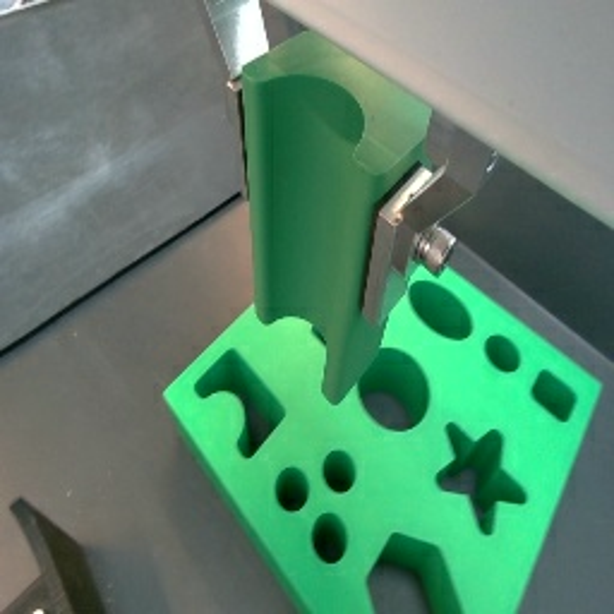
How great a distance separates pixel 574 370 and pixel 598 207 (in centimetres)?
27.3

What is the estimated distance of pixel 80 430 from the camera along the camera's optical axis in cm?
30.9

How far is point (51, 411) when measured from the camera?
31.7 cm

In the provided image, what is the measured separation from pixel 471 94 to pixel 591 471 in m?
0.326

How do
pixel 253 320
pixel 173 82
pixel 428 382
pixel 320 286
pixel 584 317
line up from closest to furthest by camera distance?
pixel 320 286 < pixel 428 382 < pixel 253 320 < pixel 584 317 < pixel 173 82

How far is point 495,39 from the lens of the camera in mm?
63

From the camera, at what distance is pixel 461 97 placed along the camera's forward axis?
0.230ft

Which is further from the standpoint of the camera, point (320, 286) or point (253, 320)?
point (253, 320)

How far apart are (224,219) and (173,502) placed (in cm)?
24.3

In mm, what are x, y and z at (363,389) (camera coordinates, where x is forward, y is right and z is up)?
(316, 54, -52)

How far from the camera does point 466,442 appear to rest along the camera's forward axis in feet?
0.848

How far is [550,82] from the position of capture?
0.060 metres

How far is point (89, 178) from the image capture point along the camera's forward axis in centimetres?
37.9

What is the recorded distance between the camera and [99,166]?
0.383 meters

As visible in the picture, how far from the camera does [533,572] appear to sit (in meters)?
0.259

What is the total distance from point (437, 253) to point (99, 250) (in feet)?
1.195

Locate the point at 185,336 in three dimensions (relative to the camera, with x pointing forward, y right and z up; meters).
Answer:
(0.355, -0.108, -0.021)

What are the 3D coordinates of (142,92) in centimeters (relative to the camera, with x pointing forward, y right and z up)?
(40.6, -17.2, 17.6)

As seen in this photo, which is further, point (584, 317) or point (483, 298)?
point (584, 317)

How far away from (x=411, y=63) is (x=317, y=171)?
0.070 meters

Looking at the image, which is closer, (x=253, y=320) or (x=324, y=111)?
(x=324, y=111)

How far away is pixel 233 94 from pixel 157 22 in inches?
14.17

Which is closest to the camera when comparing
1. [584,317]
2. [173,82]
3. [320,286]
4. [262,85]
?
[262,85]
